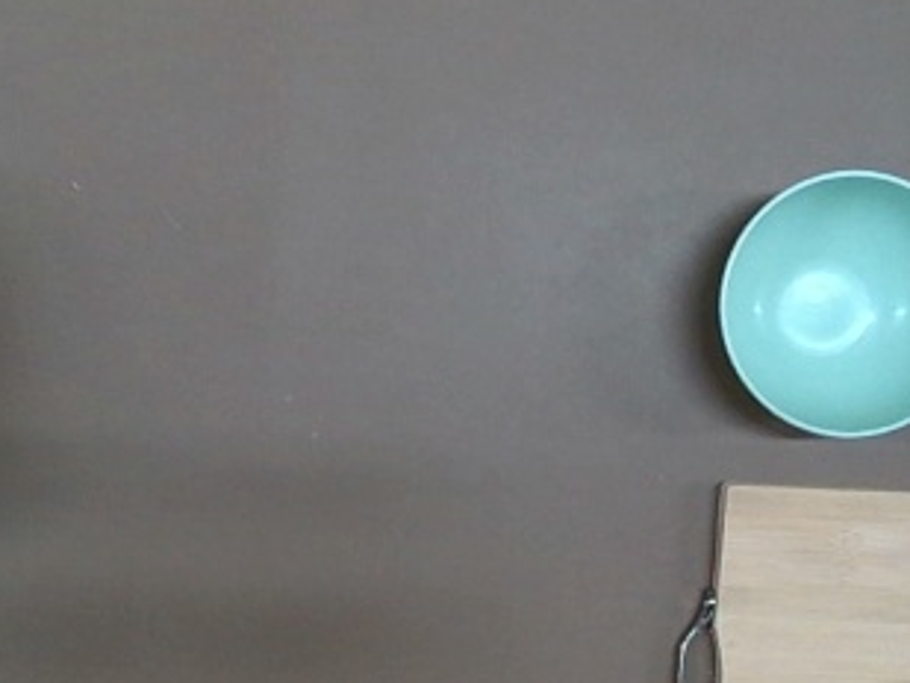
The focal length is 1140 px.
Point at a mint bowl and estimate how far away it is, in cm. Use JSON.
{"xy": [852, 298], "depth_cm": 60.6}
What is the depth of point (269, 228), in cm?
61.8
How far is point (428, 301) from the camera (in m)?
0.621
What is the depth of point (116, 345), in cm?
62.4
